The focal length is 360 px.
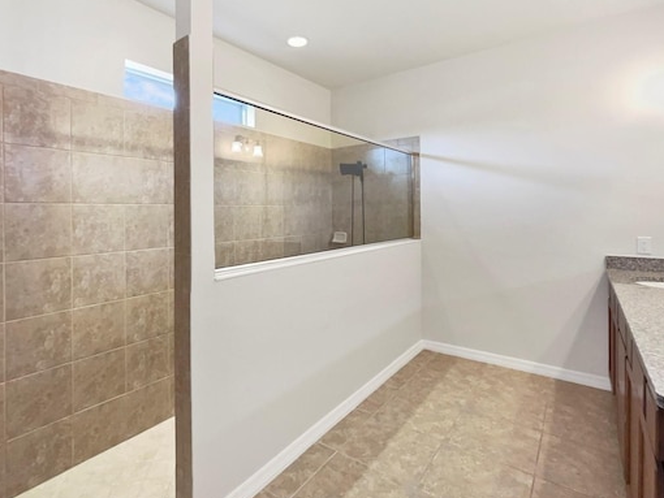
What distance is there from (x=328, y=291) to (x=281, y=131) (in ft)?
3.84

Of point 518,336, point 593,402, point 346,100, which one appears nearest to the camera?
point 593,402

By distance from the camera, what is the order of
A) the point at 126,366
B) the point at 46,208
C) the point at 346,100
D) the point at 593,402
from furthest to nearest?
1. the point at 346,100
2. the point at 593,402
3. the point at 126,366
4. the point at 46,208

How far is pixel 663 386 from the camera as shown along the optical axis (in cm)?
99

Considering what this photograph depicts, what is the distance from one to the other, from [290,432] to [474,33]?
3.13 m

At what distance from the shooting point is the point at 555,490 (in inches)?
71.1

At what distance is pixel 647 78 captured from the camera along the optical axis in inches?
103

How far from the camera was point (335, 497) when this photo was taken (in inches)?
67.3

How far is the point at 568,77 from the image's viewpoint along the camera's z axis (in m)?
2.88

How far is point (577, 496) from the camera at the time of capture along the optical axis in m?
1.78

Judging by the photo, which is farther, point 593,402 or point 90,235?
point 593,402

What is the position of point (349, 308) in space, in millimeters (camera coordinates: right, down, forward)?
(107, 402, 2430)

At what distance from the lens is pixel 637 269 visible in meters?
2.69

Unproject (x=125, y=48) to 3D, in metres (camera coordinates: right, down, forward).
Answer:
(-1.29, -1.25, 2.13)

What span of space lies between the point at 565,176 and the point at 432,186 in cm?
102

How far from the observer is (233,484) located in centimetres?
160

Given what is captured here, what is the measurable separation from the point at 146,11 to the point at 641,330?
312 cm

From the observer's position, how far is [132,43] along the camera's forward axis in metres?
2.17

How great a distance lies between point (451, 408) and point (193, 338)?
1904mm

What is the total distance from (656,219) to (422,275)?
5.58 ft

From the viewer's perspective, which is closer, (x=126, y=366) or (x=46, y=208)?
(x=46, y=208)

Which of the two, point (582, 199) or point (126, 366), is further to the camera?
point (582, 199)

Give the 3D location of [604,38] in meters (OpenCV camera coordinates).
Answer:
(1.95, -1.52, 2.74)
